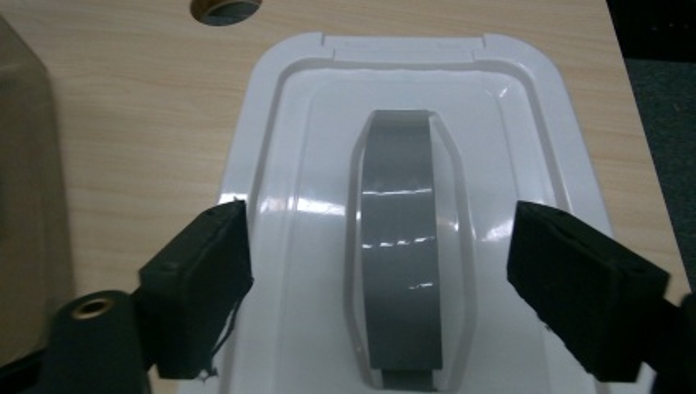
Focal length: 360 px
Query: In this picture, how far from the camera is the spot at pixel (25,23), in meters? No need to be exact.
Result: 0.24m
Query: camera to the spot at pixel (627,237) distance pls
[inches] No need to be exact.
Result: 6in
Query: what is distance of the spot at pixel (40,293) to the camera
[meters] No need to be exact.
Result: 0.16m
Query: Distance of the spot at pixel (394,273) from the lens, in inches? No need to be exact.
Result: 5in
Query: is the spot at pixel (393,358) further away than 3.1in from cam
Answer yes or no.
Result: Yes
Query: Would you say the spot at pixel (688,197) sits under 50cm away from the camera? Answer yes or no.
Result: No
